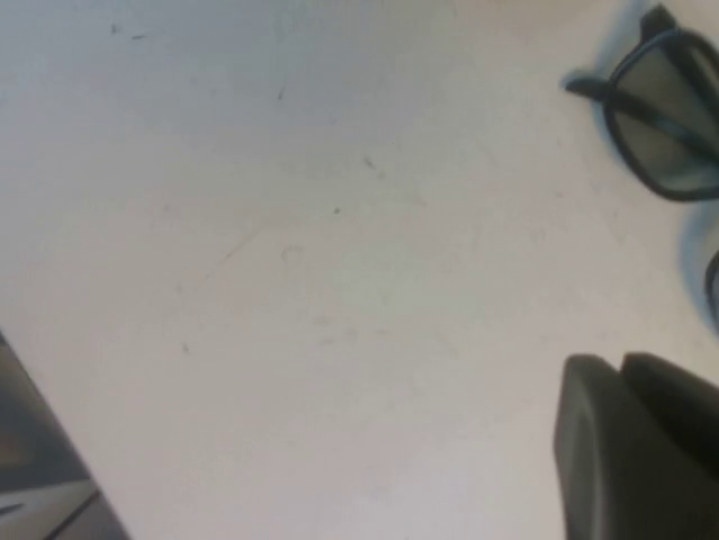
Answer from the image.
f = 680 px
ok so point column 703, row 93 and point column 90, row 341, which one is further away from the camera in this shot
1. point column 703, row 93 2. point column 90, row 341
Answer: 2
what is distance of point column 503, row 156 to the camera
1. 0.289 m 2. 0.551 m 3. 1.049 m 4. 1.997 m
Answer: 1
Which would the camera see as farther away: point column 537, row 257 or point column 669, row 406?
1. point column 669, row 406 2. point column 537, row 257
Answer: 2
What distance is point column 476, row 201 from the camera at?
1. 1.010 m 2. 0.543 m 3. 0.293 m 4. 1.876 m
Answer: 3
